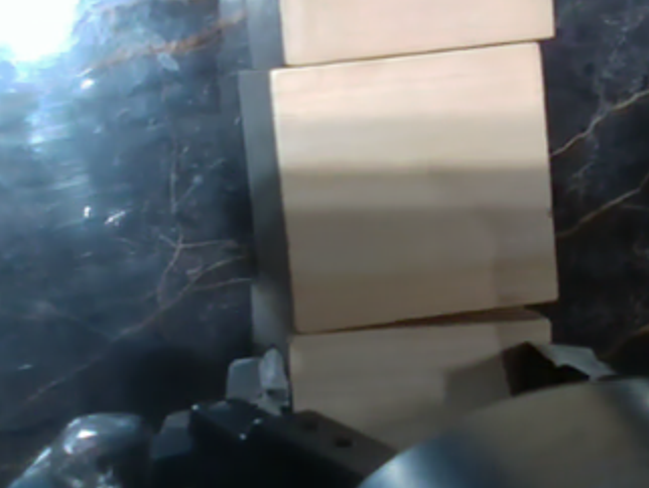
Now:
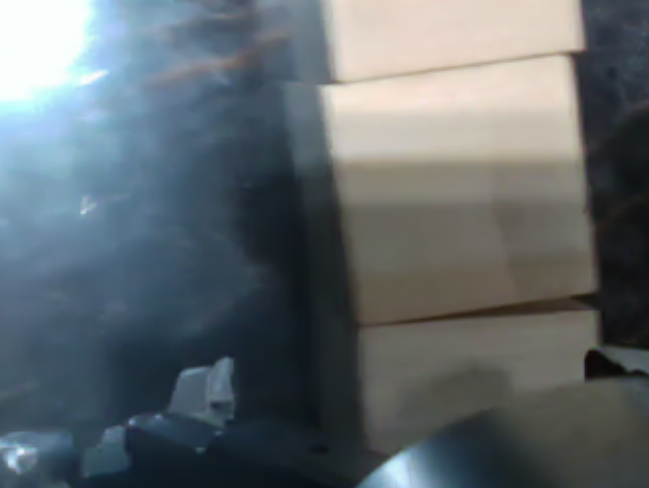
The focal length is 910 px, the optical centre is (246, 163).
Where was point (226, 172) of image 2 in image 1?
[172, 164]
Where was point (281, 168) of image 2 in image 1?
[229, 161]
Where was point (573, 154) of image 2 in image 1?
[539, 151]
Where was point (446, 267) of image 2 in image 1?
[400, 273]
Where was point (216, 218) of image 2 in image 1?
[160, 214]
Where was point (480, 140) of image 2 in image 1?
[441, 135]
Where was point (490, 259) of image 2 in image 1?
[449, 266]
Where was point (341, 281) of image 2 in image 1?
[287, 285]
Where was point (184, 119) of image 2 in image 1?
[127, 106]
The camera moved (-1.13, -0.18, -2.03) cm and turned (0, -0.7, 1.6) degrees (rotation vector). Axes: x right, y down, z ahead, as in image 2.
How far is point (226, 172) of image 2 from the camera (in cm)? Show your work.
Same point in image 1: (172, 164)
Lens distortion: small
With the camera's turn undone = (172, 164) rotated by (0, 0.7, -1.6) degrees = (183, 166)
Shift in x = 183 - 226 = -43 px
Pixels from centre = 183 - 246 = -63 px
Depth = (focal length * move right - pixels from centre * move ahead) / shift = (910 * (-1.13) - (-63) * (-2.03)) / (-43) = (-1028.3 - 127.89) / (-43) = -1156.19 / (-43) = 26.9 cm
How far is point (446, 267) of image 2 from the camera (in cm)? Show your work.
Same point in image 1: (400, 273)
Lens distortion: small
With the camera's turn undone = (400, 273) rotated by (0, 0.7, -1.6) degrees = (414, 269)
Shift in x = 414 - 446 = -32 px
Pixels from centre = 414 - 246 = 168 px
Depth = (focal length * move right - pixels from centre * move ahead) / shift = (910 * (-1.13) - 168 * (-2.03)) / (-32) = (-1028.3 - (-341.04)) / (-32) = -687.26 / (-32) = 21.5 cm
